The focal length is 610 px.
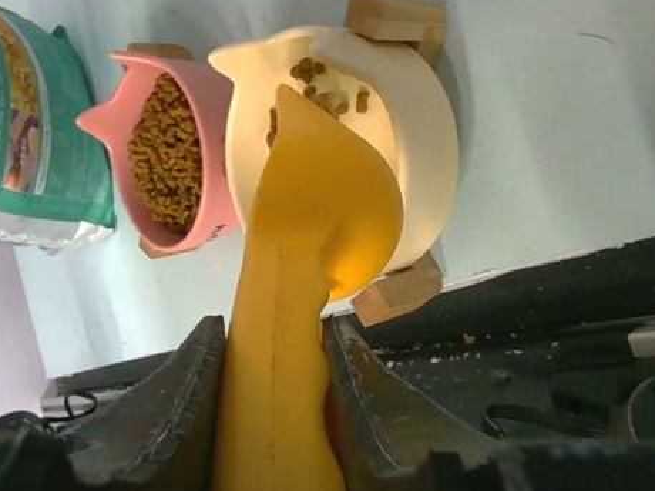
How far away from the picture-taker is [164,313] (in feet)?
1.78

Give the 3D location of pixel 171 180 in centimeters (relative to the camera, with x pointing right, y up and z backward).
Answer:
(-10.6, 4.4, -41.0)

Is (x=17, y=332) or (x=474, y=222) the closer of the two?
(x=474, y=222)

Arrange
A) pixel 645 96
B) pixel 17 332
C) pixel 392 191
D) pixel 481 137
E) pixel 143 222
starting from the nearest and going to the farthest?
pixel 392 191 → pixel 645 96 → pixel 481 137 → pixel 143 222 → pixel 17 332

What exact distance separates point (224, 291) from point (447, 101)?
0.25 metres

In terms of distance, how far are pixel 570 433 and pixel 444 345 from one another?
0.07 m

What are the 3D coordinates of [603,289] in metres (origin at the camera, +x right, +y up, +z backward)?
(0.114, -0.019, -0.262)

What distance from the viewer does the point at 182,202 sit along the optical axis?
40.4 centimetres

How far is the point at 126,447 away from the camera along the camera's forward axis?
2.82 inches

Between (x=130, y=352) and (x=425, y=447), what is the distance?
1.925ft

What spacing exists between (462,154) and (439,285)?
6.4 centimetres

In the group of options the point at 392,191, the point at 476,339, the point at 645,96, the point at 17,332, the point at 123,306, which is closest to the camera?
the point at 392,191

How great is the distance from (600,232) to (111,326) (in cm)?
51.9

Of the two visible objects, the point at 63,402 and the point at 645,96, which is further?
the point at 63,402

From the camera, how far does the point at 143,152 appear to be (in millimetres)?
412

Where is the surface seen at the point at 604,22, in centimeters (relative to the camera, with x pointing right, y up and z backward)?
(10.4, 8.4, -24.0)

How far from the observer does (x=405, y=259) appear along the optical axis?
288 millimetres

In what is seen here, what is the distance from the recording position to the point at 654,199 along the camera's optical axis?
0.24 m

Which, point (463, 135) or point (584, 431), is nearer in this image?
point (584, 431)

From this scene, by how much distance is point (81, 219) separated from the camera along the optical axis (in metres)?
0.55

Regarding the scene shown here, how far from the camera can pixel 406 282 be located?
0.30 m

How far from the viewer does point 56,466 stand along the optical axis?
0.126ft

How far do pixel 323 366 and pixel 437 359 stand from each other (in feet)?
0.68
